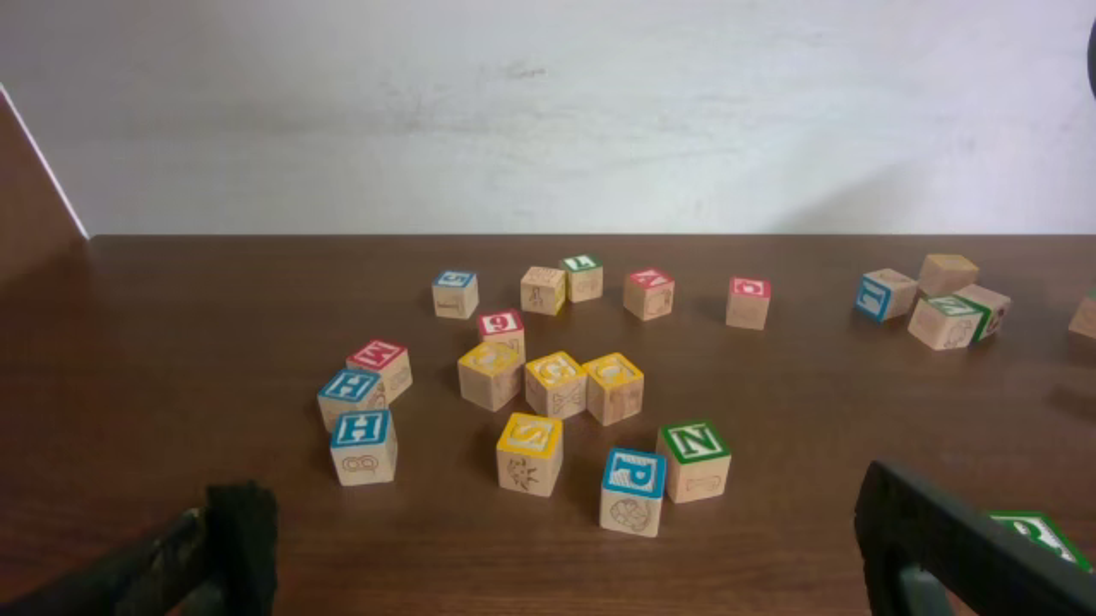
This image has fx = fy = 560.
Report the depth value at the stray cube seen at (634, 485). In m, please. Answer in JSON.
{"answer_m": 0.277}
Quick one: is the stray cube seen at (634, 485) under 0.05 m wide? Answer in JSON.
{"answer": true}
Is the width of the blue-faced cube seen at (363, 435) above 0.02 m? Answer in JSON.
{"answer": true}
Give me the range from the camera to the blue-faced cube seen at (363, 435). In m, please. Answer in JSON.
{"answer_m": 0.307}
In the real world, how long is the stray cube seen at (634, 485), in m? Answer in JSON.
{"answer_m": 0.041}
